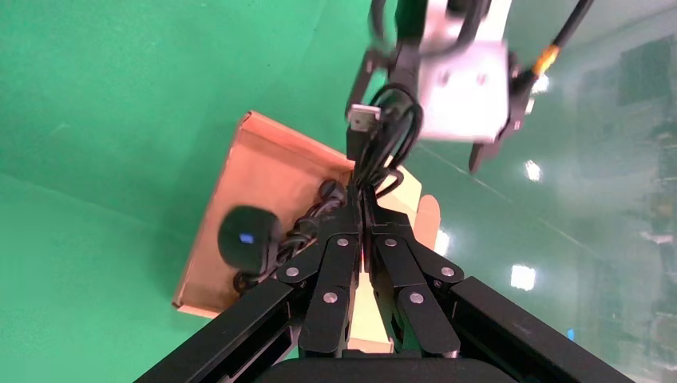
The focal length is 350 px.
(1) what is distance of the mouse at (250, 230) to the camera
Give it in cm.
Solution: 42cm.
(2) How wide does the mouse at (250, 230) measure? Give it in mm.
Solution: 72mm.
